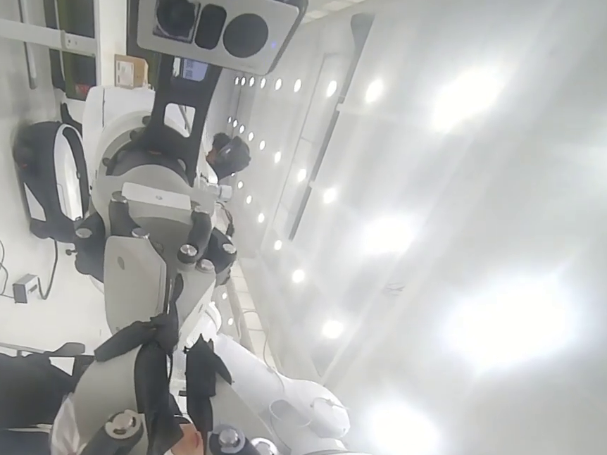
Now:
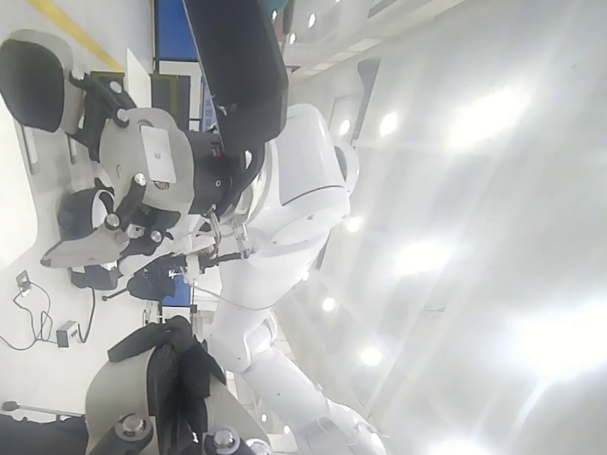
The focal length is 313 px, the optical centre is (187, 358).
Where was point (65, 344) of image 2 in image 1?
[23, 299]
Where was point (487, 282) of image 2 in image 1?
[445, 265]
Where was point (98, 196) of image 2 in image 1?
[62, 131]
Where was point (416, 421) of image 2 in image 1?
[366, 393]
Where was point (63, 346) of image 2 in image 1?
[21, 302]
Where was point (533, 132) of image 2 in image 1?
[507, 117]
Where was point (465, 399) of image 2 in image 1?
[410, 374]
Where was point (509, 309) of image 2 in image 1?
[460, 292]
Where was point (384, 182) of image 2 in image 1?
[363, 153]
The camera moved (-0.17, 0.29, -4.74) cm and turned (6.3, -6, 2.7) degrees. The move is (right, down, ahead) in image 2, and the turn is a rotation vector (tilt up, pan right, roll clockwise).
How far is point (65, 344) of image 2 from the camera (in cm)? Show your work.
Match in image 1: (23, 299)
Lens distortion: small
Corrected for the turn = (23, 299) rotated by (-6.3, 6, -2.7) degrees = (63, 343)
Parallax in x = 63 - 65 = -2 px, too small to triangulate
Estimated depth ≈ 228.0 cm
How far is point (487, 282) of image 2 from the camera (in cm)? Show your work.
Match in image 1: (445, 265)
Lens distortion: small
Corrected for the turn = (445, 265) rotated by (-6.3, 6, -2.7) degrees = (492, 281)
Parallax in x = 492 - 487 = 5 px, too small to triangulate
Estimated depth ≈ 331.5 cm
